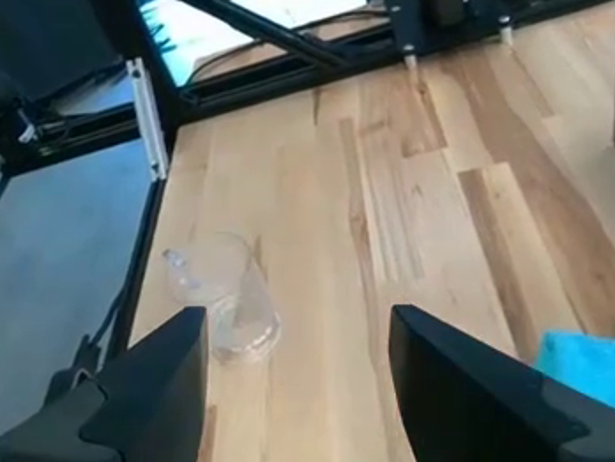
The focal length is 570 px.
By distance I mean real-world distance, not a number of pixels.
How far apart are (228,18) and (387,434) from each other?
51.5 centimetres

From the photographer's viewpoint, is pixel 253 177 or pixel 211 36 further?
pixel 211 36

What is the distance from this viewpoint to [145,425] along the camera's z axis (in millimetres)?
61

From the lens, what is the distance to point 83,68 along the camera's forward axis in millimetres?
3061

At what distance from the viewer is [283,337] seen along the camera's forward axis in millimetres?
476

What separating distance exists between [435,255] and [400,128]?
0.622 ft

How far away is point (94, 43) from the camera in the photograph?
118.87 inches

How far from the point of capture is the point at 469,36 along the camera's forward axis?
68.9 centimetres

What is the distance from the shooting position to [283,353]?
46.6 centimetres

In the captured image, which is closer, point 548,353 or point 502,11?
point 548,353

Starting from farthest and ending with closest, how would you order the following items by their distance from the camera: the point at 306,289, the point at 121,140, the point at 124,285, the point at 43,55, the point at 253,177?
the point at 43,55 → the point at 121,140 → the point at 253,177 → the point at 124,285 → the point at 306,289

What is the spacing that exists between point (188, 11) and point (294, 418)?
1.768 ft

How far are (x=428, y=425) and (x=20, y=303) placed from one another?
7.313 ft

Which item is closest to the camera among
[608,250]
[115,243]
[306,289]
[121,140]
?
[608,250]

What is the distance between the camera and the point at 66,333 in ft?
6.034

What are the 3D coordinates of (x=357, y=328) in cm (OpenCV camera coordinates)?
(3.8, 7.7, 46.4)

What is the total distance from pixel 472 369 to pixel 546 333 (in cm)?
34.4

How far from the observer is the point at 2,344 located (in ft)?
6.202

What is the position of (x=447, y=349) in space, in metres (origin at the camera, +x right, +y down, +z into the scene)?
(0.020, 0.017, 0.087)

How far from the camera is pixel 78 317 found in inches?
73.96

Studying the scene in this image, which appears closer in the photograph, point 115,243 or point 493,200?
point 493,200

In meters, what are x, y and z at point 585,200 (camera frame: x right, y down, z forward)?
(0.224, -0.025, 0.491)

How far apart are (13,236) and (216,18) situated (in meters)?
2.053
